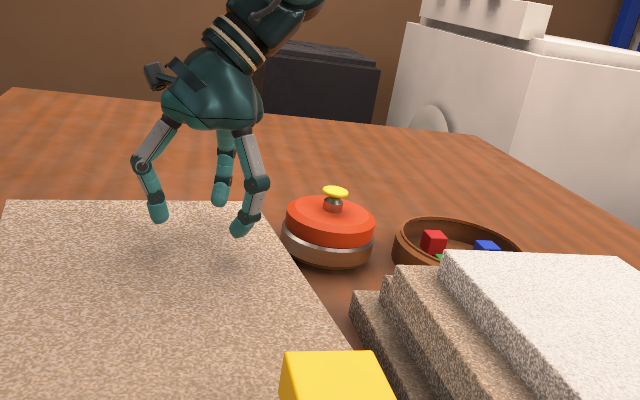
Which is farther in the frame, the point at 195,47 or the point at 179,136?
the point at 195,47

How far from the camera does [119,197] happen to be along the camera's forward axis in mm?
754

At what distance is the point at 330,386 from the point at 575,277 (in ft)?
0.859

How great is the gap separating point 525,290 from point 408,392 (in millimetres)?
118

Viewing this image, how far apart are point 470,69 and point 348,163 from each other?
2.988 feet

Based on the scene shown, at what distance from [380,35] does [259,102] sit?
94.64 inches

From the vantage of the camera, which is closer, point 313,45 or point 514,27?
point 514,27

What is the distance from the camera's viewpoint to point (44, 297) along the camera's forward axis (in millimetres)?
449

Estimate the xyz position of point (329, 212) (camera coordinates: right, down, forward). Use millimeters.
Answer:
(11, 15, 669)

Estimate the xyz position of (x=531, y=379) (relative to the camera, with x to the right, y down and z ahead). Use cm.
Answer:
(13.3, 11.3, 34.9)

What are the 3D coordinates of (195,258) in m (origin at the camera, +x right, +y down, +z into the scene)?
(-0.123, 0.058, 0.549)

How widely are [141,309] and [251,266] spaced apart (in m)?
0.127

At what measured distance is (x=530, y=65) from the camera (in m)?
1.497

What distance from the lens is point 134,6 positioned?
8.197 feet

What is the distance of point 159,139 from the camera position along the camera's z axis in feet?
1.716

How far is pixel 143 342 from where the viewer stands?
0.417 meters

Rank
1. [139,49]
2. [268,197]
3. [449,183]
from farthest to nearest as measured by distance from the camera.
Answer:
1. [139,49]
2. [449,183]
3. [268,197]

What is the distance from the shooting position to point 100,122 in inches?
41.94

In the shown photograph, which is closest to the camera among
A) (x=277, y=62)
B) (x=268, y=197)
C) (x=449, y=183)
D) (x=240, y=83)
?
(x=240, y=83)

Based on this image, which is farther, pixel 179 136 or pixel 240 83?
pixel 179 136

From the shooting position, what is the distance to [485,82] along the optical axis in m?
1.706

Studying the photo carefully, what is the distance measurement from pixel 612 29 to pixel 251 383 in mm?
3357

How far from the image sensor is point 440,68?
199.7cm
